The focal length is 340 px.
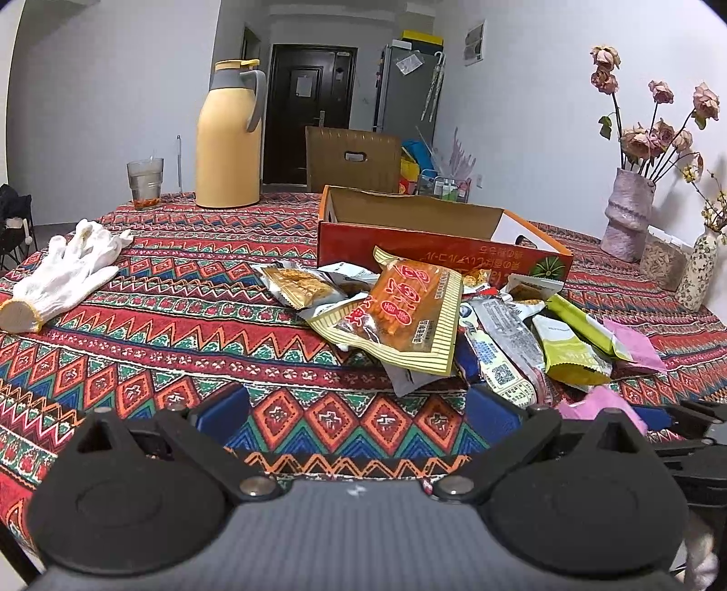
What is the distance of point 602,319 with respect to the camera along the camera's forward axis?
38.0 cm

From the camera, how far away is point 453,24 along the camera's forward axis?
85.27 inches

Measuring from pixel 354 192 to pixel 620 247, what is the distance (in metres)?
0.719

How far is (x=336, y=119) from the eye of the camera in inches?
171.12

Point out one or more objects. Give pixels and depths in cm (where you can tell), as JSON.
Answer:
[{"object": "glass", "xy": [145, 181]}, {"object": "yellow thermos jug", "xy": [229, 141], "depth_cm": 56.4}, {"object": "open red cardboard box", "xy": [435, 254], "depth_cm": 36.2}, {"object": "white glove", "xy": [68, 272], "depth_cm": 30.1}, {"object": "large orange packet", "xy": [404, 313], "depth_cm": 24.9}]

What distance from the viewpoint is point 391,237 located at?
35.0 centimetres

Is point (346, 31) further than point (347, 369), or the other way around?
point (346, 31)

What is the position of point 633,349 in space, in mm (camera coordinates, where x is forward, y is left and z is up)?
(283, -306, -51)

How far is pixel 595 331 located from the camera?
0.935 feet

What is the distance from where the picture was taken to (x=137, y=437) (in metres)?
0.076

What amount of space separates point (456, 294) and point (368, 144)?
114.9cm

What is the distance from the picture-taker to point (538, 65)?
1.175 m

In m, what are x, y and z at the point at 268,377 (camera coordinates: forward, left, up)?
(0.237, 0.065, -0.054)

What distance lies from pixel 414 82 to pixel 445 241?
9.999ft

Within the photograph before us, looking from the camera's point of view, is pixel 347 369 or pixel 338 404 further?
pixel 347 369

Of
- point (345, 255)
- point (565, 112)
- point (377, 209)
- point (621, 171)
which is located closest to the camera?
point (345, 255)

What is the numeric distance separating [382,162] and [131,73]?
8.393ft

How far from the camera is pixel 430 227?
57.9cm
